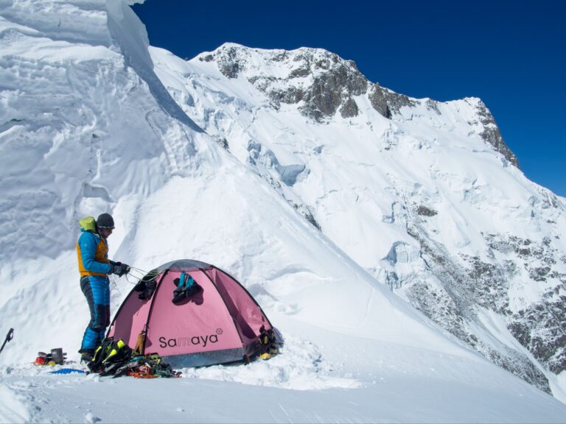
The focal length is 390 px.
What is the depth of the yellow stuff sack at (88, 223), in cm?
522.7
